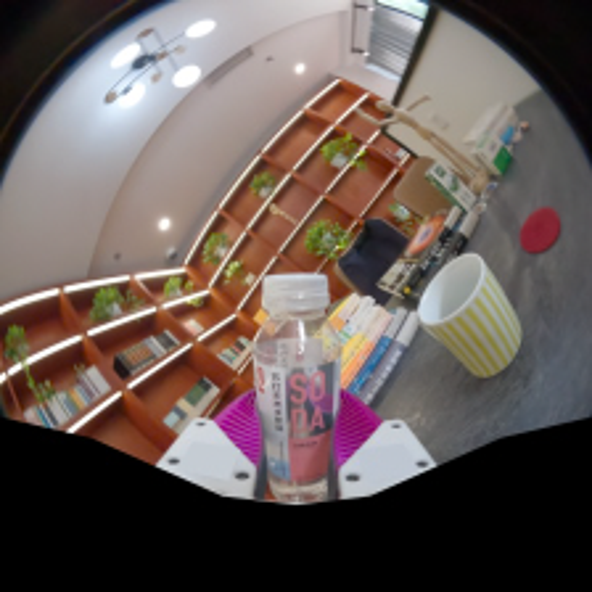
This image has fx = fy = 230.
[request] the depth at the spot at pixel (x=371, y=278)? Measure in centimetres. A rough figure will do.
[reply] 101cm
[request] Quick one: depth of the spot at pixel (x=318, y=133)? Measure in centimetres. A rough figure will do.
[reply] 225cm
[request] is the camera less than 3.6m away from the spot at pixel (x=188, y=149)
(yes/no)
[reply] yes
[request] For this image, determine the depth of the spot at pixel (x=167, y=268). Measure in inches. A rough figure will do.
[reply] 97in
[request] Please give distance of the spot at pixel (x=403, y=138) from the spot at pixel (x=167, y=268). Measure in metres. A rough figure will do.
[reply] 2.69m
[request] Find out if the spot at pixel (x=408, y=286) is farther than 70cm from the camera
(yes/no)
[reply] no
